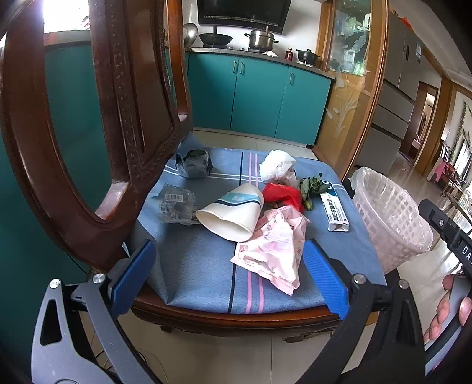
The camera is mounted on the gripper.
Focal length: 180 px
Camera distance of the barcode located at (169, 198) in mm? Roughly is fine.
233 millimetres, roughly.

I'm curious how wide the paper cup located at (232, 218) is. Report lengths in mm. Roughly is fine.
That'd be about 85 millimetres.

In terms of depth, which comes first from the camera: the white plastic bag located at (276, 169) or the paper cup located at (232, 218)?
That would be the paper cup.

